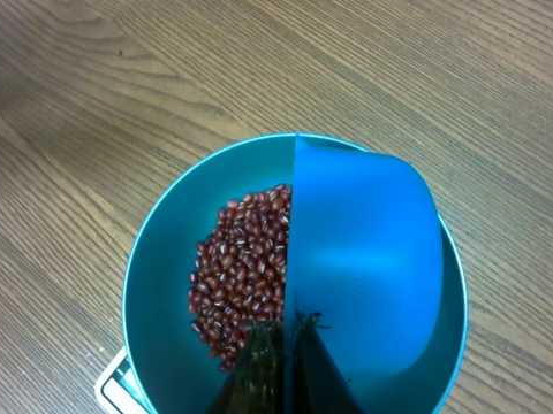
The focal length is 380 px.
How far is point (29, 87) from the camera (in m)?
0.321
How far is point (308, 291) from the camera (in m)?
0.100
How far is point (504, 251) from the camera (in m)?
0.278
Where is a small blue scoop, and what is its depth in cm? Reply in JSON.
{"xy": [364, 259], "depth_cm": 10.2}
